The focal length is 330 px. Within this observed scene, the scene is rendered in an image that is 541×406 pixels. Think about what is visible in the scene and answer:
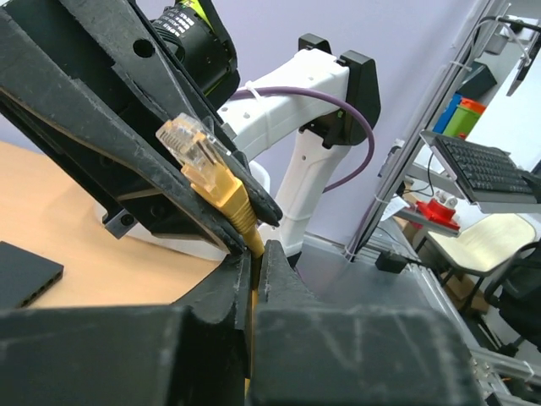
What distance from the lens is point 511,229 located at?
7.546 feet

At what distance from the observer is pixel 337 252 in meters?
0.879

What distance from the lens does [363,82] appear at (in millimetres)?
357

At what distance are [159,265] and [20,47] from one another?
53.6 cm

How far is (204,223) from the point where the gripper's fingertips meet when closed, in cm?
4.5

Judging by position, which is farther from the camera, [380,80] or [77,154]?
[380,80]

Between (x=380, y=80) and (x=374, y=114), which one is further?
(x=380, y=80)

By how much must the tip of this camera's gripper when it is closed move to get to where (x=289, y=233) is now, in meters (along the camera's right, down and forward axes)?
(0.031, 0.021, 0.347)

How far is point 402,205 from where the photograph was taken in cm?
119.2

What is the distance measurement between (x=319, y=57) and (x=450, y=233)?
134.3 cm

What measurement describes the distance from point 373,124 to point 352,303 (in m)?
0.432

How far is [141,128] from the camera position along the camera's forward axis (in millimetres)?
122

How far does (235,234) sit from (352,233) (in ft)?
2.631

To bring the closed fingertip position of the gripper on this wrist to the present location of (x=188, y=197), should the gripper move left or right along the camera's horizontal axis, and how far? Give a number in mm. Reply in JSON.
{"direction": "left", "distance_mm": 21}

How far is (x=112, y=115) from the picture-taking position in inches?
4.51

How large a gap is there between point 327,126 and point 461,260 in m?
2.581

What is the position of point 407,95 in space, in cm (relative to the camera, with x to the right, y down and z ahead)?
(29.4, -24.6, 71.7)

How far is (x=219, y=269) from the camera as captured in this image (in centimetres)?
10.4

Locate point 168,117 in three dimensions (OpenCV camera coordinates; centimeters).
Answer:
(-3.6, -3.1, 11.5)

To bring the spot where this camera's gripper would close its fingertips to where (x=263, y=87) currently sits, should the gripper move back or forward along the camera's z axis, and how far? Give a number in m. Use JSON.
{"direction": "forward", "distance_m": 0.165}

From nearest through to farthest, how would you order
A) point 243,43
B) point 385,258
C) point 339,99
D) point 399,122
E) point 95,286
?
point 339,99 → point 95,286 → point 243,43 → point 399,122 → point 385,258

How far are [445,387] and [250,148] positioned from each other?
30.0 centimetres

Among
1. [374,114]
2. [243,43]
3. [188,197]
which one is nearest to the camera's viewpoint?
[188,197]

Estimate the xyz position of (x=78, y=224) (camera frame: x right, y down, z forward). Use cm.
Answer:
(-36.2, 3.1, 61.0)

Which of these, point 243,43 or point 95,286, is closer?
point 95,286

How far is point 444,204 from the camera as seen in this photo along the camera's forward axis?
1.455 metres

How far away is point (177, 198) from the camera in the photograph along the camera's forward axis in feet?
0.347
